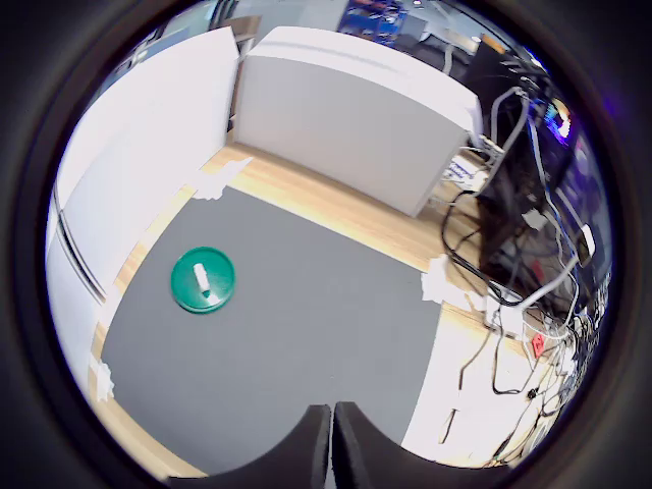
1. Please tell me the depth of point (237, 202) as seen from the camera. Use centimeters. Just the number.
38.7
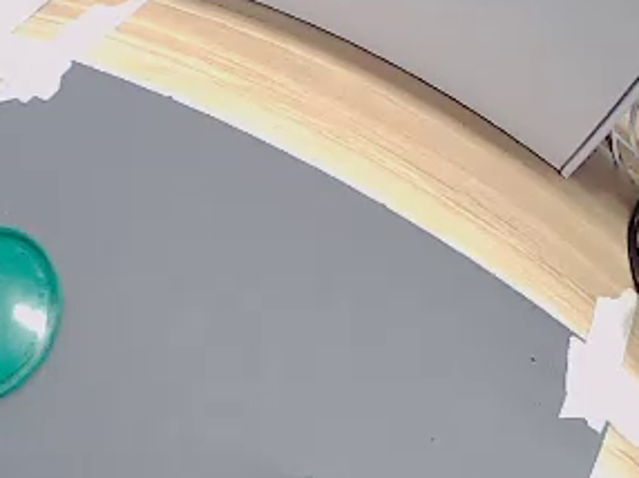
2. Please tell me the depth of point (97, 400) as seen from the camera. Use centimeters. Just the number.
25.0
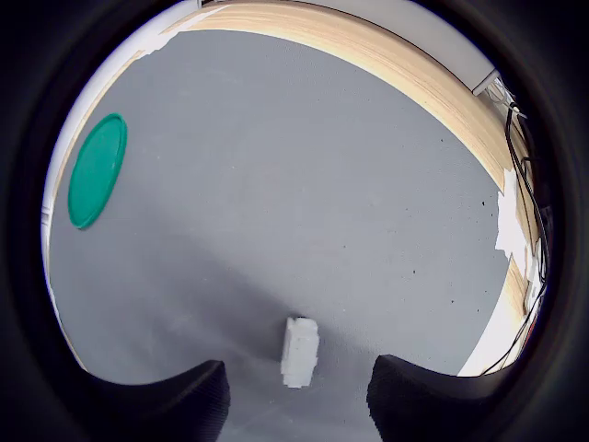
3. Please tell me the depth of point (179, 284) as seen from the camera. Use centimeters. Just the number.
10.4
